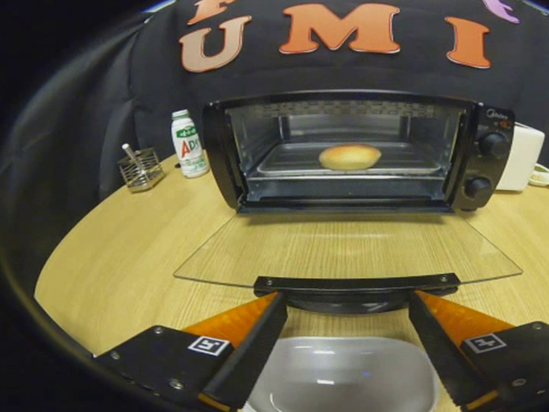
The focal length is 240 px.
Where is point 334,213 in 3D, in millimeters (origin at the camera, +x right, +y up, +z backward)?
(82, -11, -329)

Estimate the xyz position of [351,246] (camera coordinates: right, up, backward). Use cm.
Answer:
(8.8, -5.5, -27.0)

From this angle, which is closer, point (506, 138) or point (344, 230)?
point (506, 138)

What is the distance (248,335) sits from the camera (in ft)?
0.335

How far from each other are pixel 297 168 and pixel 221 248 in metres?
0.153

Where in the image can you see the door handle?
(356, 283)

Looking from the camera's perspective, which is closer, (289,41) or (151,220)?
(151,220)

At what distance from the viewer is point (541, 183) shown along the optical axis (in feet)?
0.924

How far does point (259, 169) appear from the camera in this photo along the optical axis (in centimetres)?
31.6

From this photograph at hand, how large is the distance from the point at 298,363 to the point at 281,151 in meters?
0.331

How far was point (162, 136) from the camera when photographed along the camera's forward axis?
3.261ft

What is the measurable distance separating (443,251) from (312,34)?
30.58 inches

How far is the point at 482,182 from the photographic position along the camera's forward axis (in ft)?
0.699

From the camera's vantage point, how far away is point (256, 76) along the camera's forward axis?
0.722 meters

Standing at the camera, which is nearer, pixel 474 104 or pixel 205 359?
pixel 205 359

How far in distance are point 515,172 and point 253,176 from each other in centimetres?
43.7

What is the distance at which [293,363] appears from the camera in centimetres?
16.1

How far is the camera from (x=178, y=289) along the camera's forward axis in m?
0.260
